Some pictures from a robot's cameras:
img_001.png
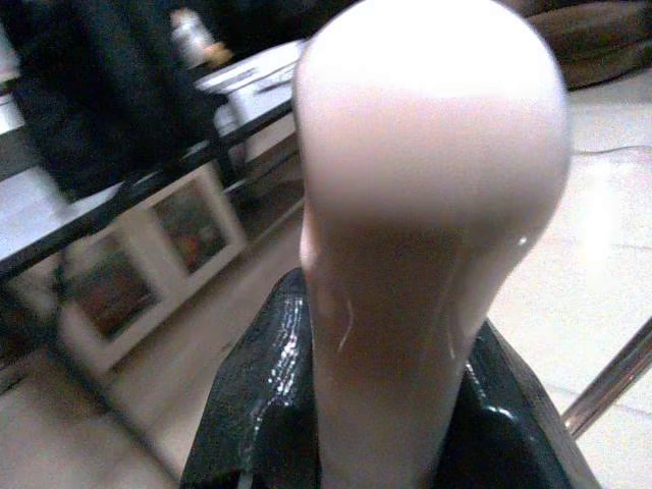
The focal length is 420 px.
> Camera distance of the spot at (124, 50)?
approx. 20 inches
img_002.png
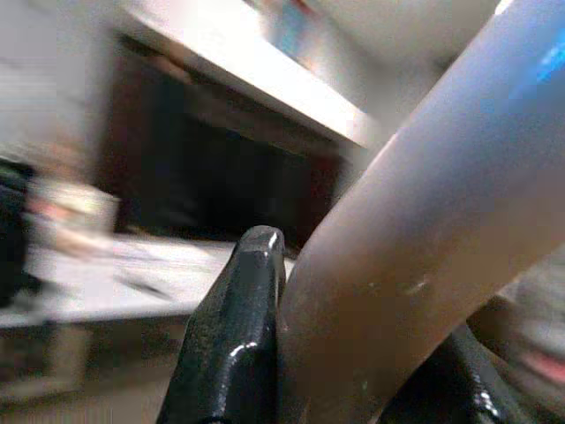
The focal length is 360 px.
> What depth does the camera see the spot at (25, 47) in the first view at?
approx. 20 inches
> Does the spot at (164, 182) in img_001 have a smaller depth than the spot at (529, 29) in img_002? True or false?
false
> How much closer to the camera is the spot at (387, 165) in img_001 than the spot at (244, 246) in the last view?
1 inch
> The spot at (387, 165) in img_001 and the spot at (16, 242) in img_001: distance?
approx. 24 inches
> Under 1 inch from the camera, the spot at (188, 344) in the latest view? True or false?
false
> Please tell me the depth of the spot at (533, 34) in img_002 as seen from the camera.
approx. 2 inches
